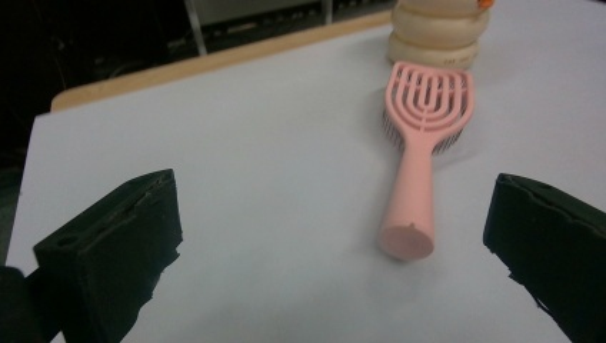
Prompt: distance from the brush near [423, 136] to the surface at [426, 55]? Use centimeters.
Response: 14 centimeters

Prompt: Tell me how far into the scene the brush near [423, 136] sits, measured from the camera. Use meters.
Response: Roughly 0.24 meters.

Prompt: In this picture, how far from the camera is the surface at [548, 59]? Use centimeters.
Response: I'd say 37 centimeters.

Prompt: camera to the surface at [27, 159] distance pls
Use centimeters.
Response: Roughly 28 centimeters from the viewpoint.

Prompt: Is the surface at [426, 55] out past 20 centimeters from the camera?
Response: Yes.

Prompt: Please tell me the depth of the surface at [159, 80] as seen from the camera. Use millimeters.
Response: Looks like 419 millimeters.

